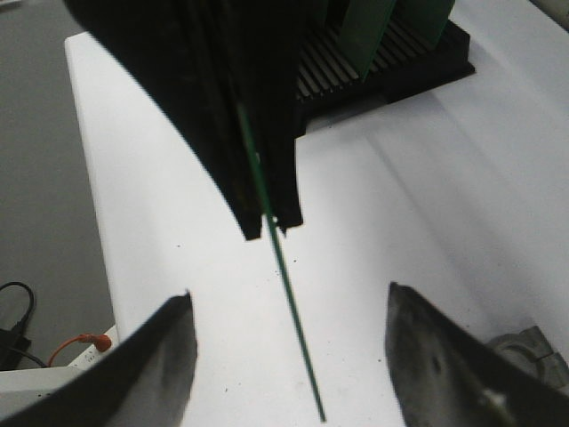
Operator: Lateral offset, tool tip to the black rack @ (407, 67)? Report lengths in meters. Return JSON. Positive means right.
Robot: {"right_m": 0.107}
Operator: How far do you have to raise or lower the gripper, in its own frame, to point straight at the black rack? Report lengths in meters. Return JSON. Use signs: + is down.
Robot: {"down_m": -0.047}
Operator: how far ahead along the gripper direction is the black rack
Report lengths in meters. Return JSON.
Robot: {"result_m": 0.314}
